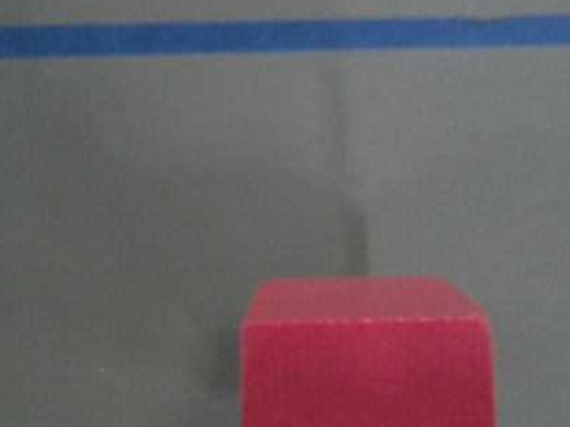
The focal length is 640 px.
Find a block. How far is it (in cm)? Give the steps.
Location: (367, 362)
Edges: (241, 362), (491, 362)
Size in the image = 491 - 241 = 250 px
Real size ≈ 4.9 cm
Depth = focal length × real size / size in the image = 640 × 4.9 / 250 = 12.5 cm
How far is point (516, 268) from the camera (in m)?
0.208
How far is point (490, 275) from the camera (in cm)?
20.7
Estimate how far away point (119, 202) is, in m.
0.203
